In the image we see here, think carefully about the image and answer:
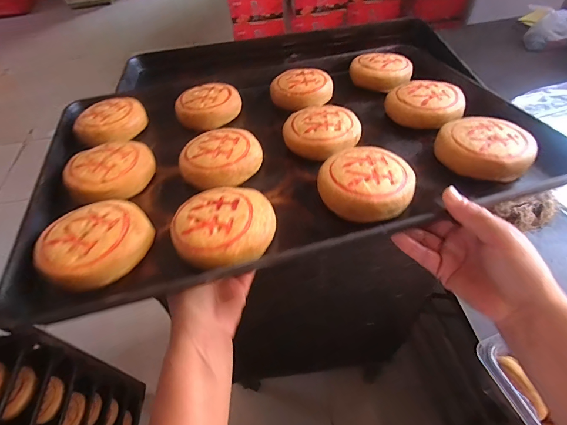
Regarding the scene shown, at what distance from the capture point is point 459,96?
46.2 cm

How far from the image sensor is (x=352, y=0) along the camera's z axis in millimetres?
2031

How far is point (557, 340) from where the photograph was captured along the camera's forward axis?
0.264 metres

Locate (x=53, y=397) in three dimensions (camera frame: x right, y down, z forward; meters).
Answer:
(-0.538, 0.432, 0.755)

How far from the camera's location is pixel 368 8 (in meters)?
2.148

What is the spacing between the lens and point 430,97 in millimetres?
452

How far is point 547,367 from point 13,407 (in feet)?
3.050

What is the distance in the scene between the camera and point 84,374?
866mm

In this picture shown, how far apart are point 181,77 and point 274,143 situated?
36.8cm

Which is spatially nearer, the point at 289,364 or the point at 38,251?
the point at 38,251

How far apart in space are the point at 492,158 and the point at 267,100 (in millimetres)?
338

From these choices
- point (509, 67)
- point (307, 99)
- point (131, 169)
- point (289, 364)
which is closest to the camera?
point (131, 169)

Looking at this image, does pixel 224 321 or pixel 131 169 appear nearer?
pixel 224 321

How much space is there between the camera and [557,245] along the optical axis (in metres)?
0.825

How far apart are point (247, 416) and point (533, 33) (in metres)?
1.842

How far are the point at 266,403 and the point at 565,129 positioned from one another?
1.400m

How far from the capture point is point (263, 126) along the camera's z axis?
499 mm

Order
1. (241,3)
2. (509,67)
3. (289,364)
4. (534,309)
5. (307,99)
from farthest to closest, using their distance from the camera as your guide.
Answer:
(241,3) → (509,67) → (289,364) → (307,99) → (534,309)

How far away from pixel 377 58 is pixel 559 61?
3.844 feet

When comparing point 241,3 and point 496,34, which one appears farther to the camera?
point 241,3

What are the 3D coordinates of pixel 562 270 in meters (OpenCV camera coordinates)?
(0.669, 0.139, 0.816)

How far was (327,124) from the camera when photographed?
0.424 m

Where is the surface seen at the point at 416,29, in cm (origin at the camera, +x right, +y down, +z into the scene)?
(26.2, -36.3, 66.1)
